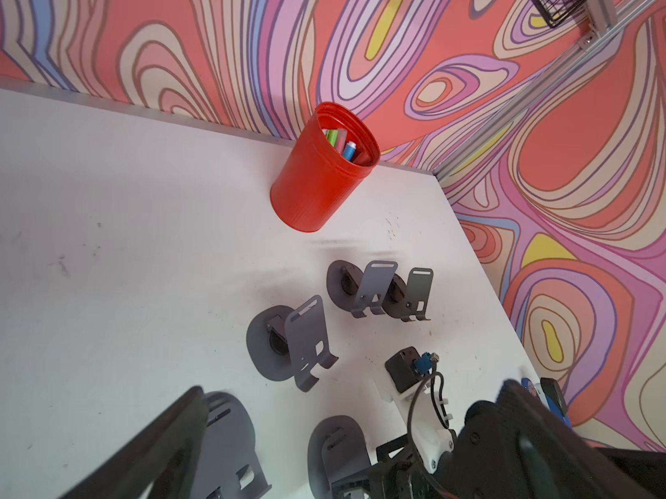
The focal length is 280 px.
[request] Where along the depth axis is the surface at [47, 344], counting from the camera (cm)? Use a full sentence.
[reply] Seen from the camera, the surface at [47, 344] lies at a depth of 24.8 centimeters.
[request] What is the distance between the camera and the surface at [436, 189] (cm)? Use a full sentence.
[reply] The picture puts the surface at [436, 189] at a depth of 78.6 centimeters.
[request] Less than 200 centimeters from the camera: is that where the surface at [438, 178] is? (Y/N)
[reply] Y
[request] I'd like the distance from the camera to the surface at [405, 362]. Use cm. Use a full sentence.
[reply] Judging by eye, the surface at [405, 362] is 27.6 centimeters from the camera.
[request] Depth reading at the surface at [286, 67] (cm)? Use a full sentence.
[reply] The camera depth at the surface at [286, 67] is 45.3 centimeters.
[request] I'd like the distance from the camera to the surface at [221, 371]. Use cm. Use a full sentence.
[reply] The surface at [221, 371] lies at roughly 30.7 centimeters from the camera.
